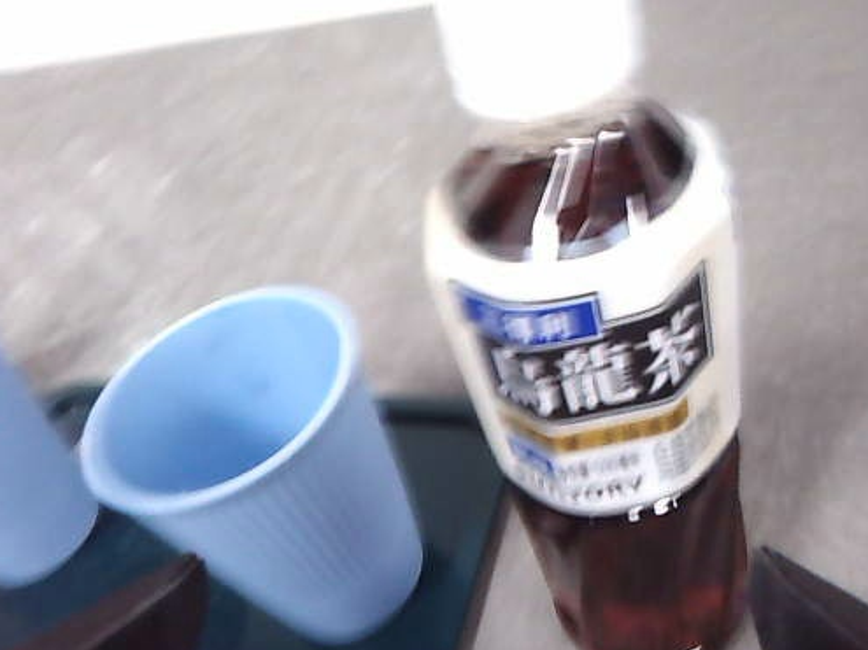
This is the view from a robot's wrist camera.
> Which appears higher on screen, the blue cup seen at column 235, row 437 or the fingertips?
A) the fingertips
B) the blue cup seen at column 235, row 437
B
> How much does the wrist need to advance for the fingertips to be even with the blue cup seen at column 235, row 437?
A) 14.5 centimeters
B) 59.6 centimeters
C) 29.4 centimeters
A
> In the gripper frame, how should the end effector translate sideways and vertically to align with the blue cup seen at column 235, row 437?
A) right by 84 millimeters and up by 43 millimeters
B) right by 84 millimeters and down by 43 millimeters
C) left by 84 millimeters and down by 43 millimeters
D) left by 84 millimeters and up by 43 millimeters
C
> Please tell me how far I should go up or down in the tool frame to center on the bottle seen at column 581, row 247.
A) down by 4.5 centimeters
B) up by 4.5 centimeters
B
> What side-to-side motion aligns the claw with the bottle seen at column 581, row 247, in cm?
right by 1.7 centimeters
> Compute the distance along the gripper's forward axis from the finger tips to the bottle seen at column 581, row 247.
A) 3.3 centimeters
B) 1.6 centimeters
A
